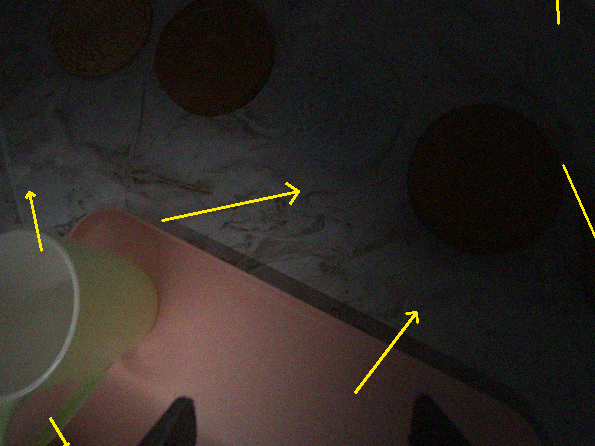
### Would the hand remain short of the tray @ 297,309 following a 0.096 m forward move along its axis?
yep

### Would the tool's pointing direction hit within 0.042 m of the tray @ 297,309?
nope

